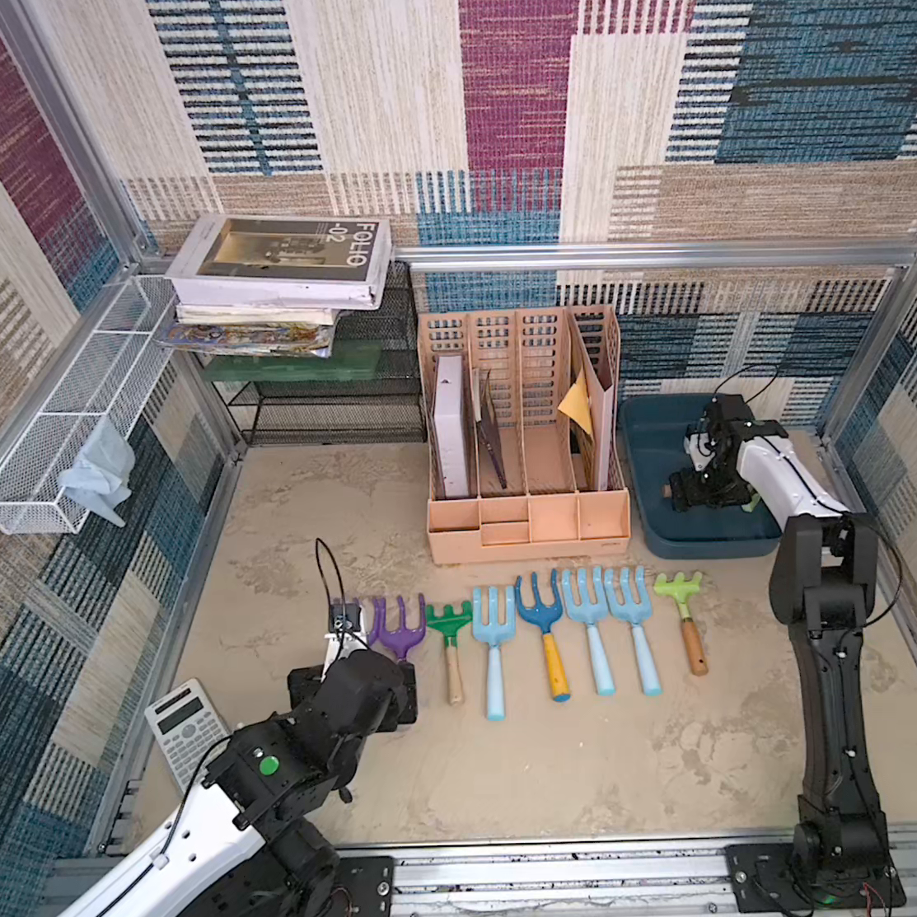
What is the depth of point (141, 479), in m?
0.975
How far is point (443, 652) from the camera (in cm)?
93.9
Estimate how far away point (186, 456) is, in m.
1.119
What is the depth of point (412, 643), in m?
0.954
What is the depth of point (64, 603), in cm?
80.2
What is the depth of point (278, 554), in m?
1.072
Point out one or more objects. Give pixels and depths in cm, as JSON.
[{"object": "crumpled plastic bag", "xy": [97, 479], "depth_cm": 67.2}, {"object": "green folder on shelf", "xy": [345, 362], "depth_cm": 103.2}, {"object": "white folio book", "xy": [287, 262], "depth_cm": 84.6}, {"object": "pink plastic desk organizer", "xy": [510, 417], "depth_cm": 122.3}, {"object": "stack of magazines", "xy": [250, 330], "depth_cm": 83.9}, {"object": "white grey book", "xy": [451, 407], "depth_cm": 98.4}]
